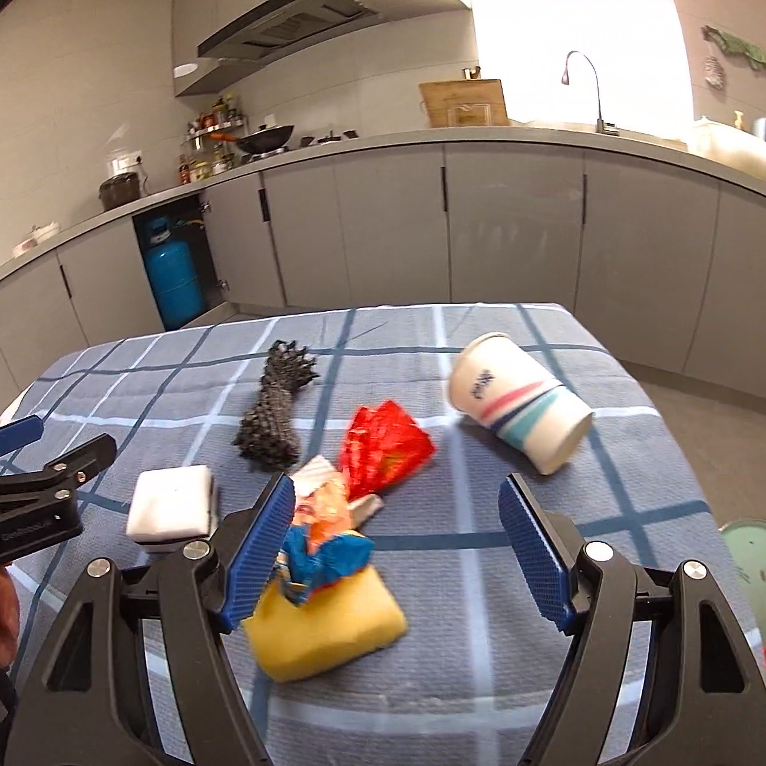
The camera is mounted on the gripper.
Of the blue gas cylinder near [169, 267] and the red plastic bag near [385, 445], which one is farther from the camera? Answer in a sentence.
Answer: From the camera's viewpoint, the farther of the red plastic bag near [385, 445] and the blue gas cylinder near [169, 267] is the blue gas cylinder.
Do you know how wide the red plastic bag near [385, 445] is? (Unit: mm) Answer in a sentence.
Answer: The red plastic bag near [385, 445] measures 53 millimetres across.
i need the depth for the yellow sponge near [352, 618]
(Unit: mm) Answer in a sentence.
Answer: The yellow sponge near [352, 618] has a depth from the camera of 133 millimetres.
